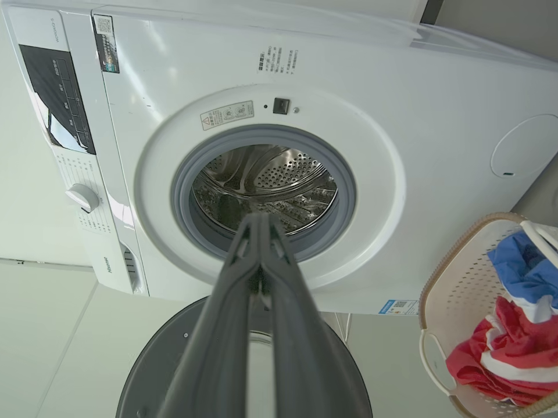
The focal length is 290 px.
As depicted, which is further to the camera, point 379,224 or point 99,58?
point 379,224

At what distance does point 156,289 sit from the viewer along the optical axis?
2.156 feet

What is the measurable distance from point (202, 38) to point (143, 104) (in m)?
0.122

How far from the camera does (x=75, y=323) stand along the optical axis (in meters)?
1.414

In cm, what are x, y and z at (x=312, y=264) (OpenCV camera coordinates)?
(7.1, 12.4, 65.1)

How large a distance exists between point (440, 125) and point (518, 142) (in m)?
0.137

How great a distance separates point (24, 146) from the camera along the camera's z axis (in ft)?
3.676

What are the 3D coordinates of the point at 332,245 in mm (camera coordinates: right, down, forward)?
(109, 77, 612)

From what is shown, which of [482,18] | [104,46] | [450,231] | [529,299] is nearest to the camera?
[104,46]

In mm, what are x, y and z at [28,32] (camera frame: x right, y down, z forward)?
(-311, -220, 321)

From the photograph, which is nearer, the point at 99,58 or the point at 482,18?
the point at 99,58

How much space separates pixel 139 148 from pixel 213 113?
0.127 m

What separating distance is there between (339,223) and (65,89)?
19.49 inches

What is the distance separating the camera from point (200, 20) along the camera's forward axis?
0.324 meters

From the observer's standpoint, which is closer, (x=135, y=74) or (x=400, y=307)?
(x=135, y=74)

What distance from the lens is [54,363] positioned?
125.6cm

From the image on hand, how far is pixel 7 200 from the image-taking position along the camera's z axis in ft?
4.335

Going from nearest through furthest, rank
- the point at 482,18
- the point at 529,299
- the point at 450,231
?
the point at 529,299, the point at 450,231, the point at 482,18

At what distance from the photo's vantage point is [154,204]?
0.512 m

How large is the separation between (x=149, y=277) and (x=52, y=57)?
45.7cm

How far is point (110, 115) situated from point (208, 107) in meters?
0.141

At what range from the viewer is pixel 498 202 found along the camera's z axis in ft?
1.749

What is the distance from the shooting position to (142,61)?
347 millimetres
